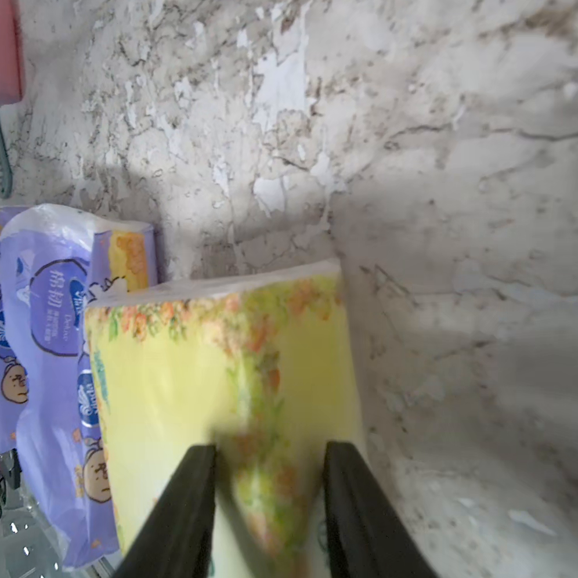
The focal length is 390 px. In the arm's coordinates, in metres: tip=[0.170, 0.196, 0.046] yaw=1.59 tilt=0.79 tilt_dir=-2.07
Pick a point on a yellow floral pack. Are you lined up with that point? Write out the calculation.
Yellow floral pack: at (181, 385)
Where the gripper would land if lowered straight down: (261, 471)
Error right in the picture ≈ -0.017 m
Error up in the picture ≈ 0.018 m
Picture right, in the arm's axes = (cos(yaw), sin(yaw)) = (cos(1.59), sin(1.59)) = (-0.019, 1.000)
Picture up, in the arm's axes = (-sin(yaw), cos(yaw)) = (-1.000, -0.019)
Move = error right × picture right + error up × picture up = -0.017 × (-0.019, 1.000) + 0.018 × (-1.000, -0.019) = (-0.018, -0.017) m
Goal = tip + move = (0.170, 0.196) + (-0.018, -0.017) = (0.152, 0.179) m
Length of the move = √((-0.018)² + (-0.017)²) = 0.025 m
Lined up (within 0.02 m)? 0.025 ≥ 0.02, so no
